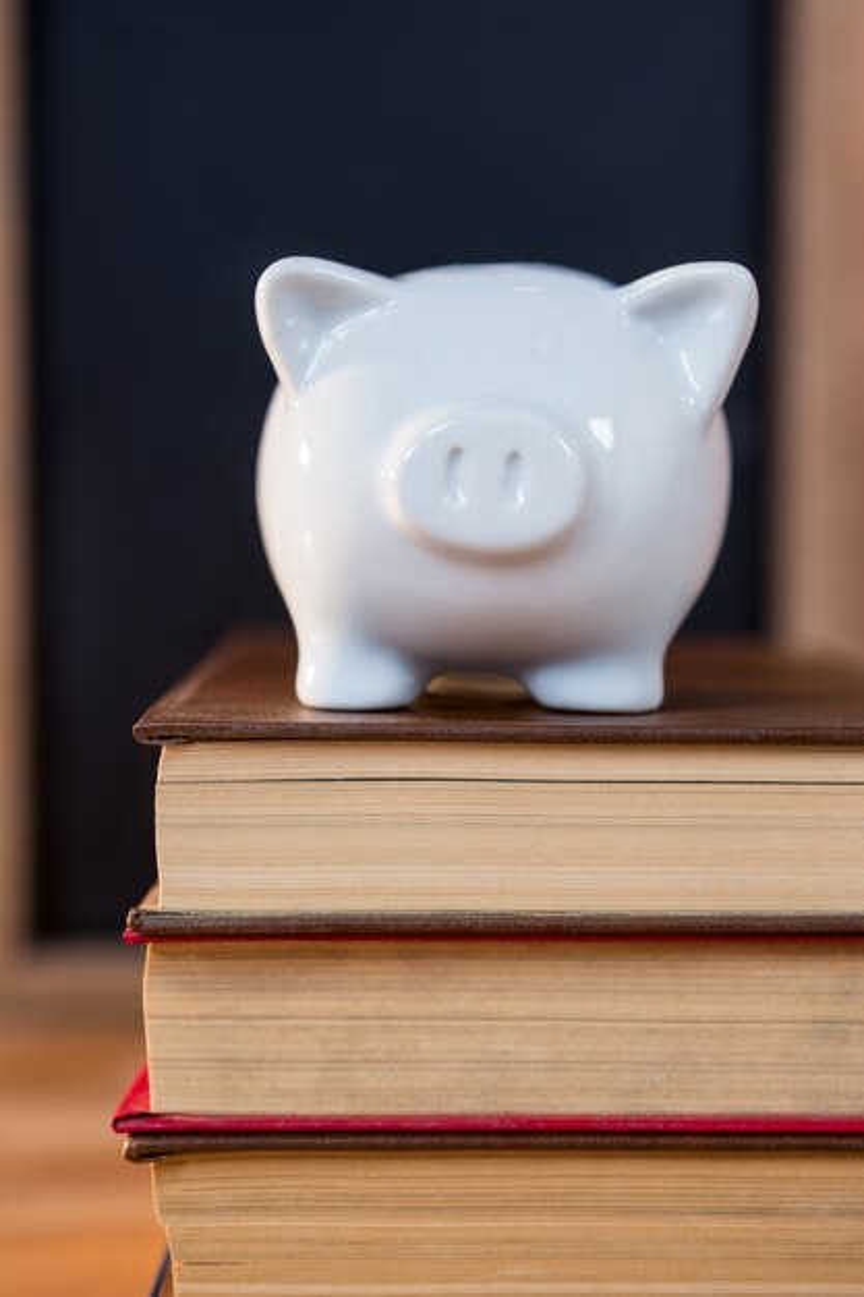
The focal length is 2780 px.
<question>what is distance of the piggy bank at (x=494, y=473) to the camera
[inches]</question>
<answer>17.0 inches</answer>
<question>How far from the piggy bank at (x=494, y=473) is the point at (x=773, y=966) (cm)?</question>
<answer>8.9 centimetres</answer>
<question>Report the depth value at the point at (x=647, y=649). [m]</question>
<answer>0.455 metres</answer>
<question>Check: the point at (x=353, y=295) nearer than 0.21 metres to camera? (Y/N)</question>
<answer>N</answer>
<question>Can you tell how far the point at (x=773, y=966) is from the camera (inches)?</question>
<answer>17.3 inches</answer>
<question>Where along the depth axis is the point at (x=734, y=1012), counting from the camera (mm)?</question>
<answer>439 millimetres</answer>
